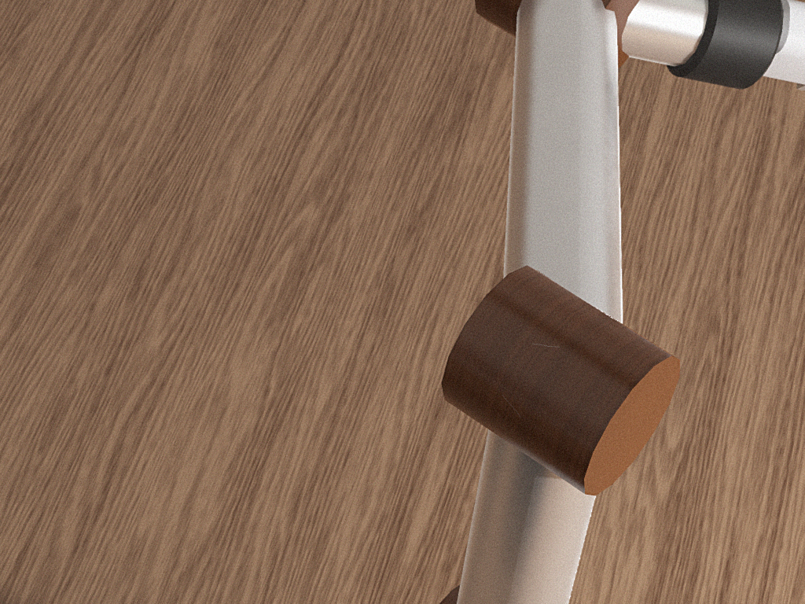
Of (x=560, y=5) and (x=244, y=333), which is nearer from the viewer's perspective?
(x=560, y=5)

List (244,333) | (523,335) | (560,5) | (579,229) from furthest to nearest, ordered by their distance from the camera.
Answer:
1. (244,333)
2. (560,5)
3. (579,229)
4. (523,335)

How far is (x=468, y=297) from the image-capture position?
4.541 ft

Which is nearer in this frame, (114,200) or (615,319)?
(615,319)

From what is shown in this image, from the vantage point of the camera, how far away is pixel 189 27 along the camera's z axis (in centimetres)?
154.5

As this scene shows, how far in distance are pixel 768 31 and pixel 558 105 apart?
0.19 meters

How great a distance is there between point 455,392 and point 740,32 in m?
0.34

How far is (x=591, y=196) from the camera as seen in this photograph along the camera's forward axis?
2.908 ft

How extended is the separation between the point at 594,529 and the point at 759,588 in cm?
10.7

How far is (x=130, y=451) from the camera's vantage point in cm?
128.8

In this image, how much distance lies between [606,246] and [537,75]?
5.13 inches

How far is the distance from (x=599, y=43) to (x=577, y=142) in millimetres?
92

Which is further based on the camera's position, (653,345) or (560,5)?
(560,5)

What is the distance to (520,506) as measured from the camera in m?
0.85

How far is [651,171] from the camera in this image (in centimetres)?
146.9

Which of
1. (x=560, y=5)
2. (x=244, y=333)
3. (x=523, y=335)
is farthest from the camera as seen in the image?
(x=244, y=333)

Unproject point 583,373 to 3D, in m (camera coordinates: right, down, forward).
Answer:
(0.071, 0.028, 0.791)

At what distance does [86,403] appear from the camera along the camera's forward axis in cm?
131.2

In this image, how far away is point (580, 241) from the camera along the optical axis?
85.8 cm

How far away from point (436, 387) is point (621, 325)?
52.7cm

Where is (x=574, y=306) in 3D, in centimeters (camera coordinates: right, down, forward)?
(6.9, 0.2, 81.3)

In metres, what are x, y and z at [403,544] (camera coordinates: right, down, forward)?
(0.001, 0.150, 1.253)

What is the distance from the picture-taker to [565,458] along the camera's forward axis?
79.7 cm
